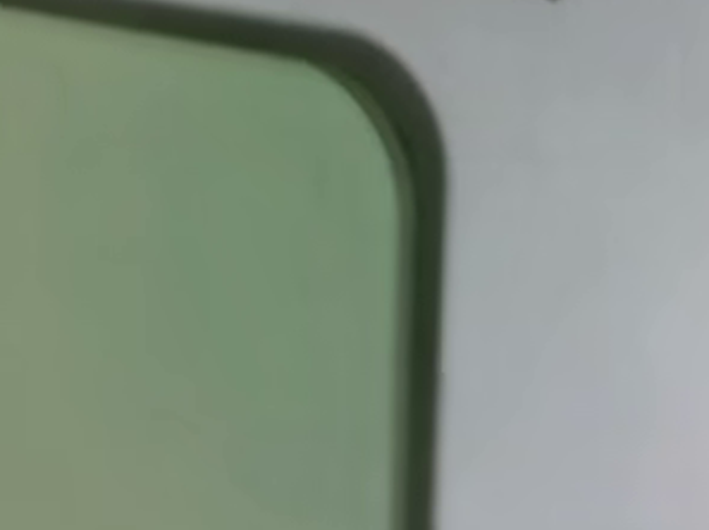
> Distance of the point at (693, 399) from camera < 0.4 m?
A) No
B) Yes
B)
> Distance of the point at (640, 177) from camera < 0.1 m?
A) Yes
B) No
B)
> Distance of the point at (156, 390) from camera < 0.2 m?
A) No
B) Yes
A)
> Distance of the point at (617, 204) from camera < 0.2 m?
A) Yes
B) No
B)
> Distance of the point at (230, 10) from camera < 0.2 m?
A) No
B) Yes
A)
> Distance of the point at (290, 115) from camera < 0.2 m?
A) Yes
B) No
B)
> How much distance separates the camera from the point at (624, 232)?
A) 0.610 m
B) 0.324 m
C) 0.172 m
D) 1.149 m
B)
